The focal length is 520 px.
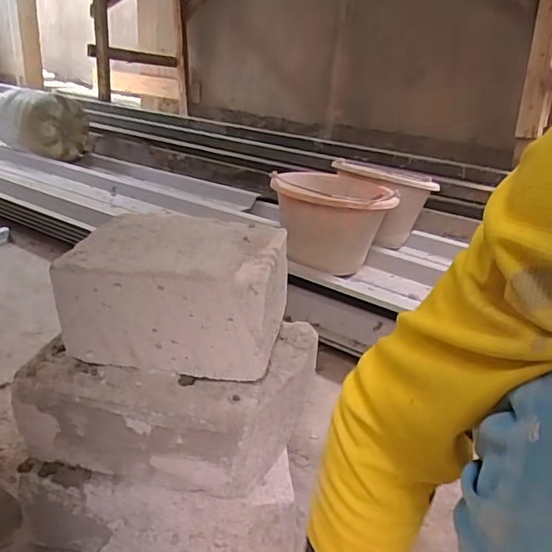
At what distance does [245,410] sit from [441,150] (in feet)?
5.315

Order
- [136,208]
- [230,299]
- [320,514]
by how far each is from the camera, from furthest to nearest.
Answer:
[136,208]
[230,299]
[320,514]

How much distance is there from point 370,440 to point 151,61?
2.281 meters

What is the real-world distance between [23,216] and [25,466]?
0.969 metres

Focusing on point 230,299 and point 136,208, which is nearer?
point 230,299

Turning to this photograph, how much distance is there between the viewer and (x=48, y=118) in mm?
1651

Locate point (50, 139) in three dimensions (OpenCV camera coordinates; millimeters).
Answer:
(-719, -436, 1672)

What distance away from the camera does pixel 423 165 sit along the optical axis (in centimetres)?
147.0

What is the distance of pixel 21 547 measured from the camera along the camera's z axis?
545mm

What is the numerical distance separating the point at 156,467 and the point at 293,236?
548 millimetres

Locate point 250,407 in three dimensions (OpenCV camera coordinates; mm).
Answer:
(-23, 116, 465)

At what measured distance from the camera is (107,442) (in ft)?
1.628

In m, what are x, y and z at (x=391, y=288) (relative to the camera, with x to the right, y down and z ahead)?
(0.214, 0.022, 0.968)

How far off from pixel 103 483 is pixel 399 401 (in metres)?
0.357

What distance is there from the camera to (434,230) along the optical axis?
131.6 cm

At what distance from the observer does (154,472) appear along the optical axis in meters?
0.498

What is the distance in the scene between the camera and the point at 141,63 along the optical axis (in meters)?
2.281

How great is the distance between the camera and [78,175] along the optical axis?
1.526 m

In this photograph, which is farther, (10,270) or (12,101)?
(12,101)

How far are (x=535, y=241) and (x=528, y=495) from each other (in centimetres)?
7.7

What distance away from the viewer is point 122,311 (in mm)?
478

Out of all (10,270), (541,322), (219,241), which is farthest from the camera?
(10,270)

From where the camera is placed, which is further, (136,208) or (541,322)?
(136,208)
